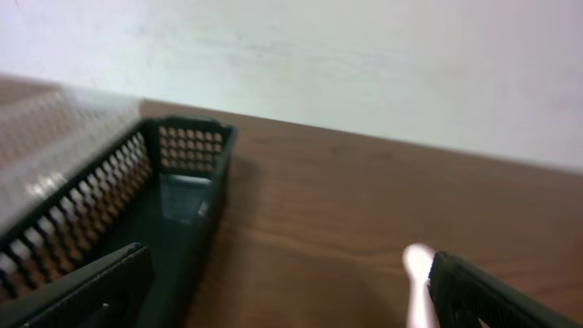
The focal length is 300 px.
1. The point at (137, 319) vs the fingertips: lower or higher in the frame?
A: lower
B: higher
A
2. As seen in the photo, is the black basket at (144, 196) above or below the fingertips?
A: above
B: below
A
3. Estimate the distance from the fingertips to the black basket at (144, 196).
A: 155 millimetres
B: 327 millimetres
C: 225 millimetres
B
